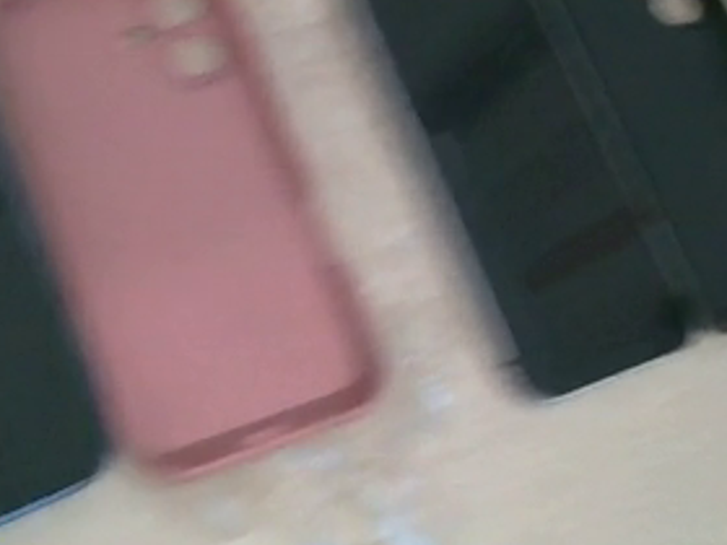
Input: In this photo, does the spot at (627,242) lie less than 50 cm from the point the shot was taken from?
Output: Yep.
Input: Given 10 cm, is the spot at (55,468) nearer the camera than that?
Output: Nope.
Input: What's the depth of the spot at (37,92) in this frame? No need to be exact.
Output: Around 27 cm.
Input: Please compute the straight-line distance between the spot at (37,92) and the spot at (232,206). No need to be exact.
Output: Around 6 cm.
Input: What's the camera's distance to the spot at (258,499)? No need to be exact.
Output: Around 26 cm.
